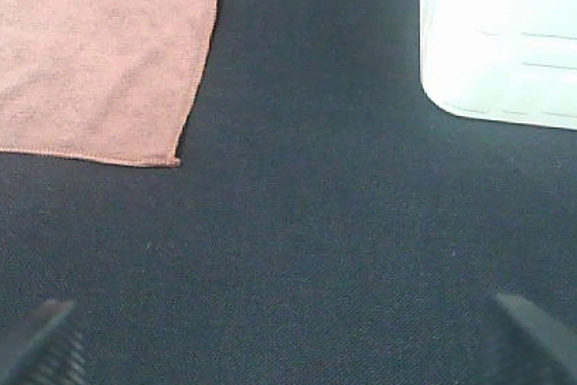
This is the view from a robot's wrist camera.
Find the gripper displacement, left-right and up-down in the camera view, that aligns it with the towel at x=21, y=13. Left: 15.9cm; up: 0.0cm.
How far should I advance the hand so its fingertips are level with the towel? About 37.0cm.
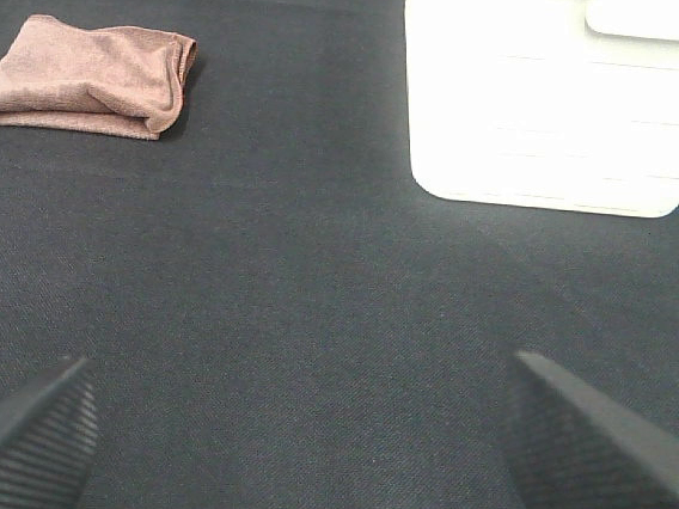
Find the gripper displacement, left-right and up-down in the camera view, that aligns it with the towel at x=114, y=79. Left: 14.1cm; up: 2.2cm.
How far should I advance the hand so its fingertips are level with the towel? About 40.8cm.
